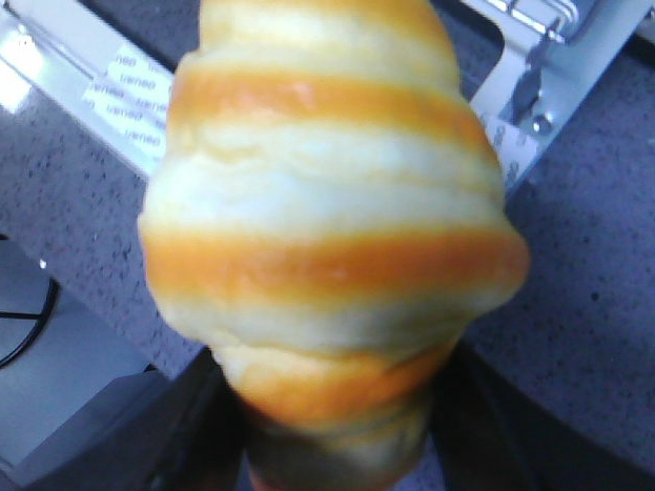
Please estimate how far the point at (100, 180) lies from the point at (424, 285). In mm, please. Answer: Around 211 millimeters.
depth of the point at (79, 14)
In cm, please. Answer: That's 22.6 centimeters.
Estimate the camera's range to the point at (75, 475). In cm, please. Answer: The depth is 6.7 centimeters.
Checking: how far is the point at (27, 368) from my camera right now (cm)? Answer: It's 120.7 centimeters away.
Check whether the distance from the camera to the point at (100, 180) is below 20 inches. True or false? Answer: True.
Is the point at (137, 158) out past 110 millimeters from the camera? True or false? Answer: True.
